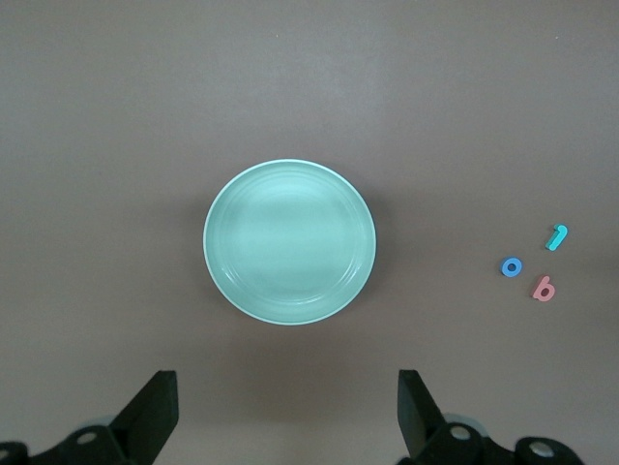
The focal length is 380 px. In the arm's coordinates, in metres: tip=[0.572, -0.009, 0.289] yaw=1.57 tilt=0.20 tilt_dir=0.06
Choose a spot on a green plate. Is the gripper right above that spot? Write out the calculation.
Green plate: pixel (291, 236)
Spot straight below the gripper: (300, 220)
Error right in the image ≈ -0.011 m
Error up in the image ≈ -0.020 m
Image right, in the arm's axes = (cos(yaw), sin(yaw)) = (cos(1.57), sin(1.57)) = (0.001, 1.000)
Image up, in the arm's axes = (-sin(yaw), cos(yaw)) = (-1.000, 0.001)
Move = error right × image right + error up × image up = -0.011 × (0.001, 1.000) + (-0.020) × (-1.000, 0.001) = (0.020, -0.011) m
New position = tip + move = (0.572, -0.009) + (0.020, -0.011) = (0.592, -0.020) m
Distance to move = √(0.020² + (-0.011)²) = 0.023 m
Lined up (within 0.02 m)? 0.023 ≥ 0.02, so no
